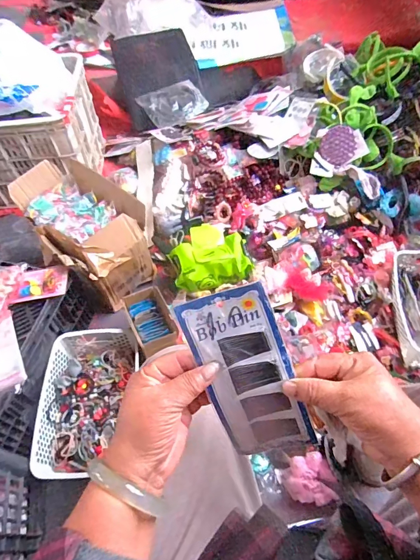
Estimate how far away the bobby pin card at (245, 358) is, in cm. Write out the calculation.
Endpoints: (217, 292), (274, 449)
True size: about 14.9 cm
Size in the image = sqrt((274 - 217)^2 + (449 - 292)^2) = 167 px
Focal length: about 380 px
Distance from the camera = focal length * true size / size in the image = 380 * 14.9 / 167 = 33.9 cm
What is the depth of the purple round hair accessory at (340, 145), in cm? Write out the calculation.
Endpoints: (337, 125), (337, 166)
True size: about 11.4 cm
Size in the image = 166 - 125 = 41 px
Distance from the camera = focal length * true size / size in the image = 380 * 11.4 / 41 = 105.7 cm
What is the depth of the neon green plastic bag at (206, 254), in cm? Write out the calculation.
Endpoints: (169, 257), (249, 258)
True size: about 21.1 cm
Size in the image = sqrt((249 - 169)^2 + (258 - 257)^2) = 80 px
Distance from the camera = focal length * true size / size in the image = 380 * 21.1 / 80 = 100.2 cm
